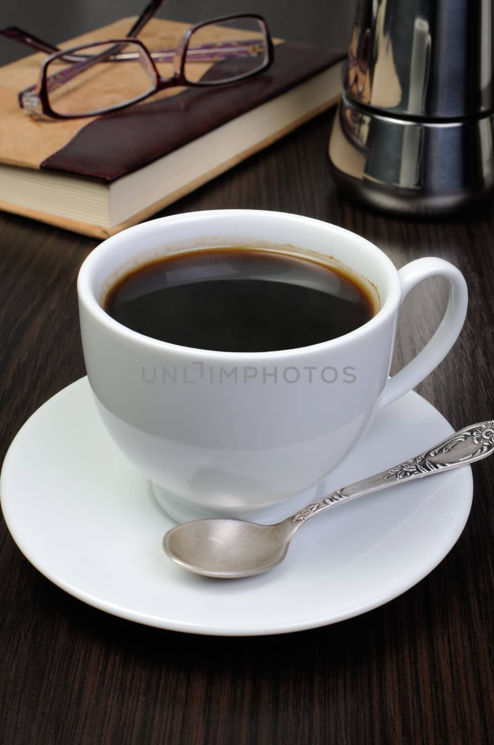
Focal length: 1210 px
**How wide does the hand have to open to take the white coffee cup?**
3 in.

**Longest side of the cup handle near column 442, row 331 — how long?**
2 in.

